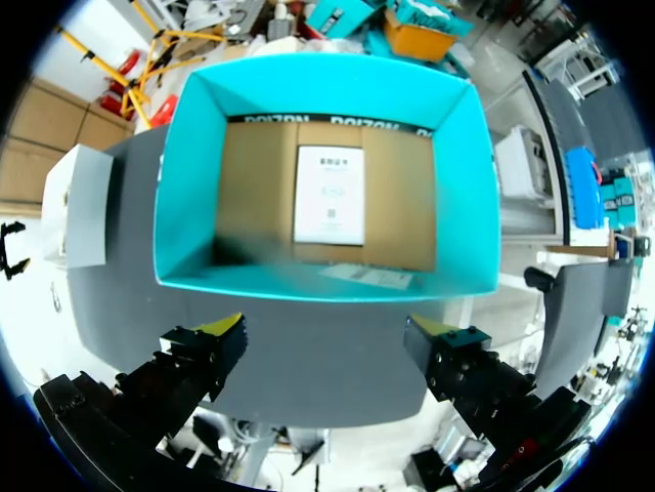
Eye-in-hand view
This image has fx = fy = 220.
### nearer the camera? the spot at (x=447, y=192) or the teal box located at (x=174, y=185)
the teal box located at (x=174, y=185)

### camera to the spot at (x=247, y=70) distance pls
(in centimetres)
21.1 centimetres

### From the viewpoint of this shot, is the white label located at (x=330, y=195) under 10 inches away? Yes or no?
no

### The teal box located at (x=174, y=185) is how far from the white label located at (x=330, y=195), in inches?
9.3 inches

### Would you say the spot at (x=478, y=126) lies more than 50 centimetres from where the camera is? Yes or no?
no

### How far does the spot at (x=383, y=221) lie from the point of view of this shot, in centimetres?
34.7 centimetres

